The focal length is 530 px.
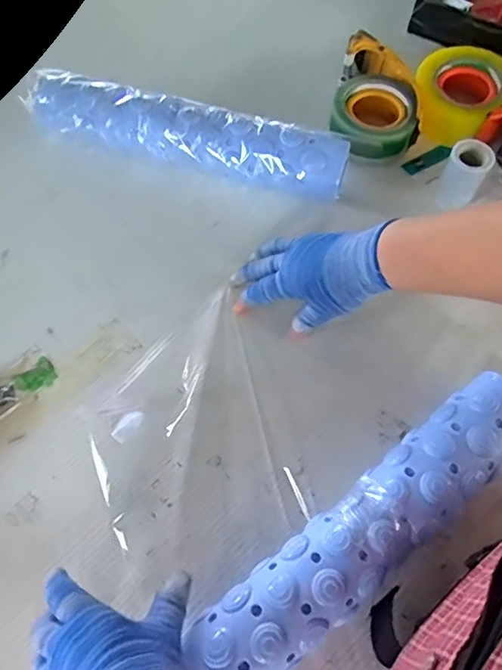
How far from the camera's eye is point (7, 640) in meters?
0.443

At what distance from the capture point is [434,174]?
0.625m

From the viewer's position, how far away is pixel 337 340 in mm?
548

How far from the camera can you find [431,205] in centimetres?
62.1

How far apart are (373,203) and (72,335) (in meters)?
0.362

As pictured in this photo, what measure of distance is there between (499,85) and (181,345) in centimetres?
48.3

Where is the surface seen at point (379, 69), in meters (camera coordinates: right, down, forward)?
(0.153, -0.317, 0.636)

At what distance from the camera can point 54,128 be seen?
22.94 inches

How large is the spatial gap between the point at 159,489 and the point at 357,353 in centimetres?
23.5

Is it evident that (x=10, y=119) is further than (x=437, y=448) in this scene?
Yes

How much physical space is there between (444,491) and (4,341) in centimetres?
43.2

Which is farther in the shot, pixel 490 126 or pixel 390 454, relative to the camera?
pixel 490 126

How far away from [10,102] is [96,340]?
0.282m

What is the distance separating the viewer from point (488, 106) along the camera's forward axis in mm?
624

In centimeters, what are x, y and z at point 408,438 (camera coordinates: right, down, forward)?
(13.9, 9.1, 46.9)

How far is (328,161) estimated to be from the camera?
1.860 feet

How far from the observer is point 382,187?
0.618 meters

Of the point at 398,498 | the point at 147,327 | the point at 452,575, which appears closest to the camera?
the point at 398,498

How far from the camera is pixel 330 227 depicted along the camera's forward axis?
605 mm

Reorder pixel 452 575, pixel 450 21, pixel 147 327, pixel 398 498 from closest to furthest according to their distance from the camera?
pixel 398 498 → pixel 452 575 → pixel 147 327 → pixel 450 21

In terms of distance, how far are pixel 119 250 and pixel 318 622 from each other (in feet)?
1.311

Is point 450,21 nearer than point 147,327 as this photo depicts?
No

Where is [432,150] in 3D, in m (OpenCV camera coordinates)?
(0.214, -0.218, 0.631)
